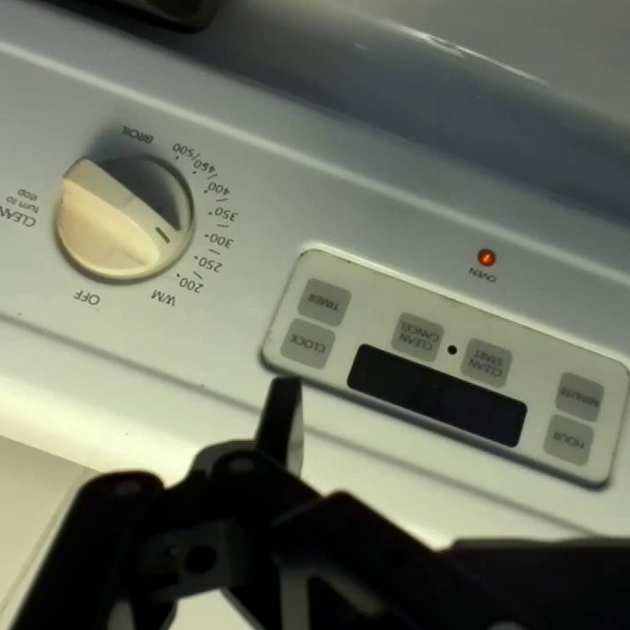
length of the dark display: 7.1cm
the dark display grasp width: 1.9cm
the dark display observed depth: 25.4cm
depth reading for the small orange oven light: 26.9cm
